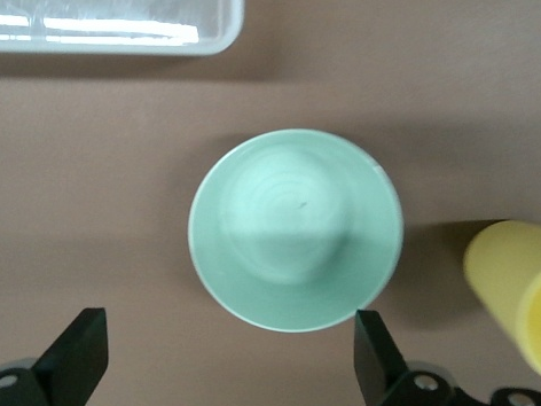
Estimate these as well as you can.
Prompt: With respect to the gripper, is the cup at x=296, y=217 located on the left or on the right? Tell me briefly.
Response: With respect to the fingers, the cup at x=296, y=217 is located on the right.

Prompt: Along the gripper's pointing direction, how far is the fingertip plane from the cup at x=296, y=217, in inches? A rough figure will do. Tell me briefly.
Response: The along-axis distance from the fingertips to the cup at x=296, y=217 works out to 5 inches.

